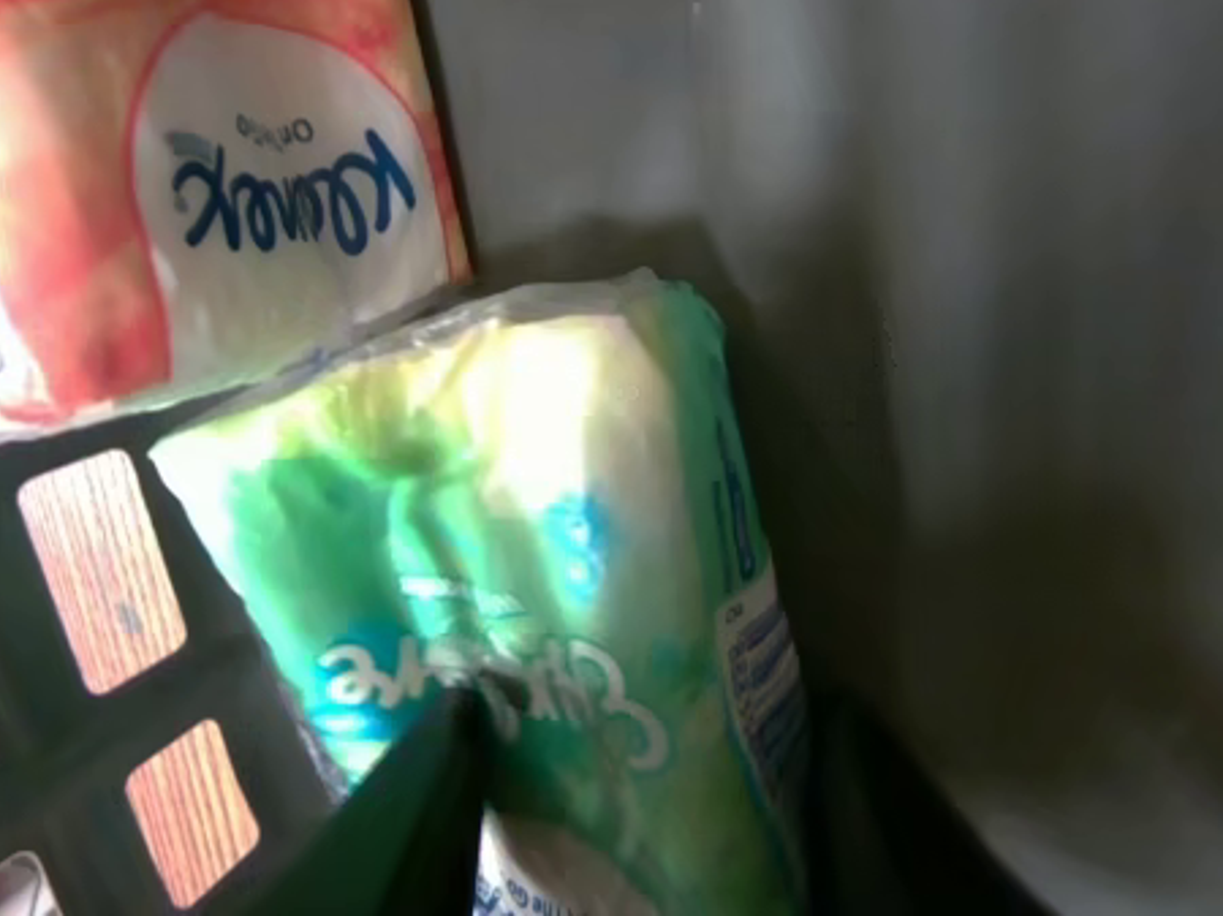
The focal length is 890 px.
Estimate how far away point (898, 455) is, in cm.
8.4
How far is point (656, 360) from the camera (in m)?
0.07
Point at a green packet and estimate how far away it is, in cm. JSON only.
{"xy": [474, 498], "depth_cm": 7.4}
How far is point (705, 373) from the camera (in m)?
0.07
